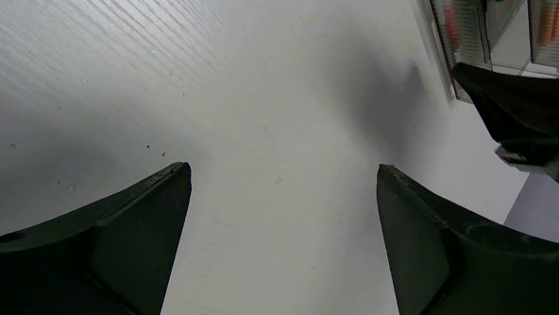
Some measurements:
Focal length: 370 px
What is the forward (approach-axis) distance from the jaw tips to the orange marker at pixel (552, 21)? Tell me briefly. 233 millimetres forward.
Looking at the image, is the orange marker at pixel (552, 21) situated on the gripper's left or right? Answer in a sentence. For the orange marker at pixel (552, 21), it's right.
